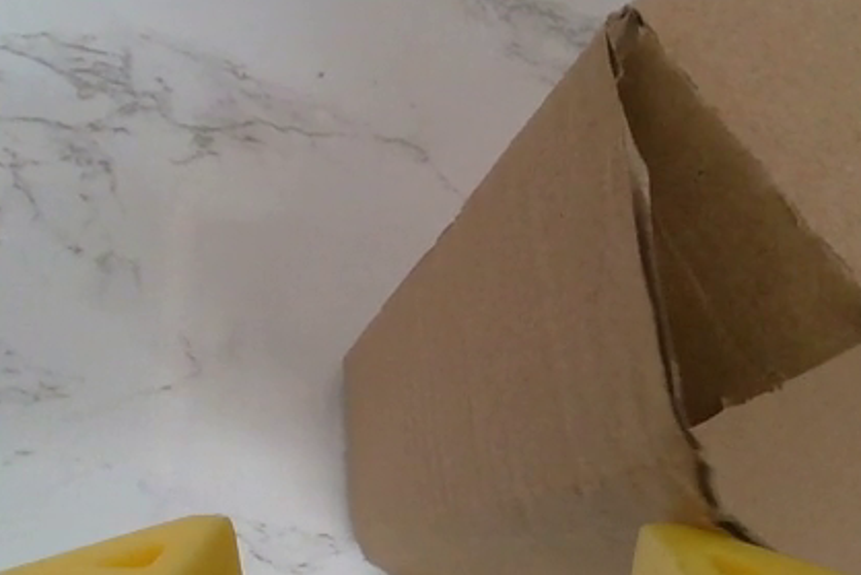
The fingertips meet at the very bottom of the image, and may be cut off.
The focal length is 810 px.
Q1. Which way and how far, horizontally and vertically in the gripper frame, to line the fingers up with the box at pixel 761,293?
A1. 0.038 meters right and 0.027 meters up

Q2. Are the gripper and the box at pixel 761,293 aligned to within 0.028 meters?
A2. no

